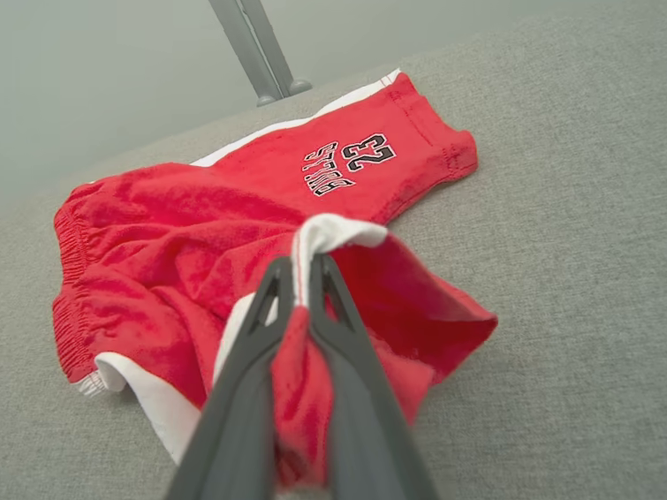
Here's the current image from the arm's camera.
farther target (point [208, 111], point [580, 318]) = point [208, 111]
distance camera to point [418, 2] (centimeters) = 65.6
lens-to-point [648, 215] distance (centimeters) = 21.5
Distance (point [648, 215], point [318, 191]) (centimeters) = 17.7
